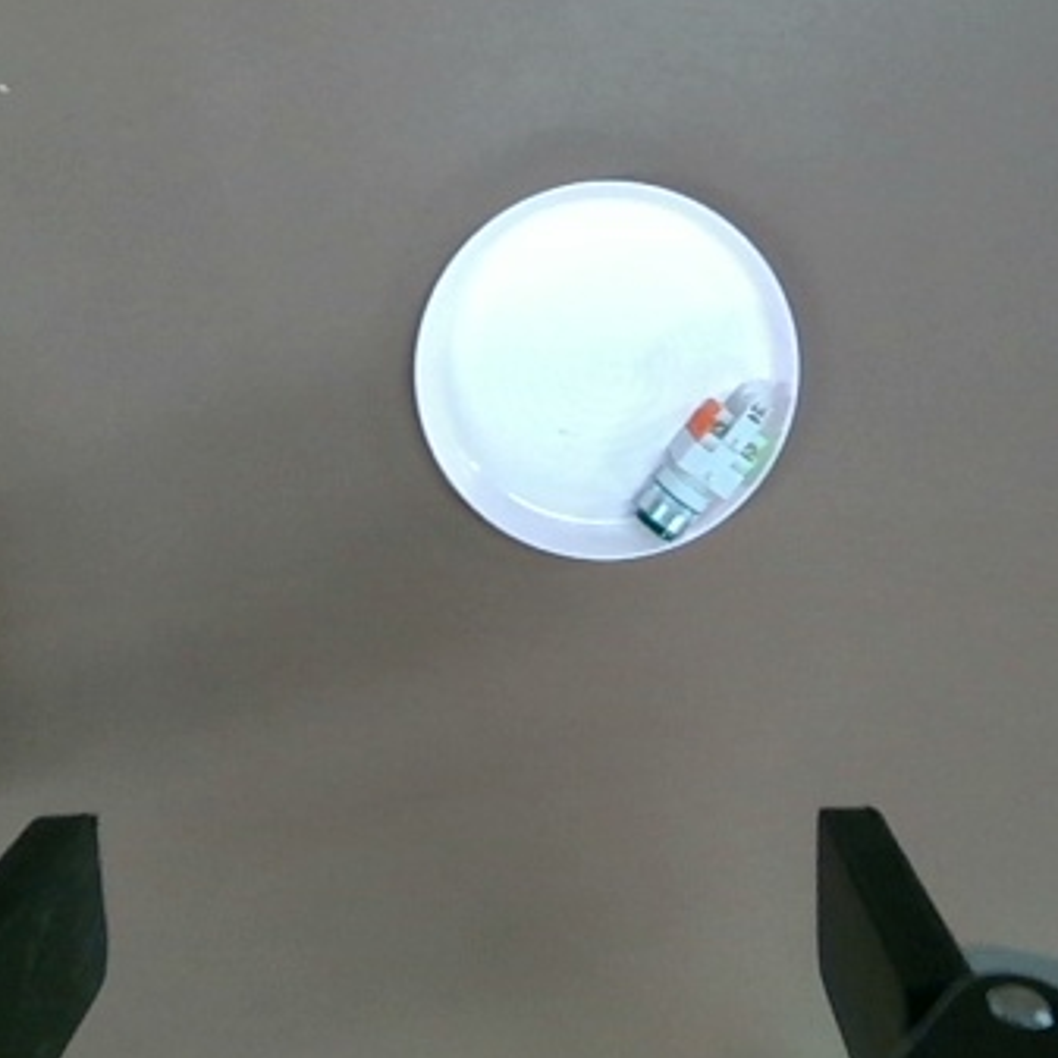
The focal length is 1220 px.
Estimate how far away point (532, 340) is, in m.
0.593
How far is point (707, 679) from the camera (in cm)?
62.9
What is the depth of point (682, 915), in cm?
65.3
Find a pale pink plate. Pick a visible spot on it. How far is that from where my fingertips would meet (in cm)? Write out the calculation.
Where the fingertips would meet: at (461, 833), depth ≈ 16.4 cm
Pale pink plate: at (550, 372), depth ≈ 59.6 cm
Ahead = object depth - fingertip depth = 59.6 - 16.4 = 43.2 cm
Right of the fingertips ≈ 1.6 cm
Down from the fingertips ≈ -6.9 cm
Total distance = √(ahead² + right² + down²) = √(43.2² + 1.6² + (-6.9)²) = 43.8 cm
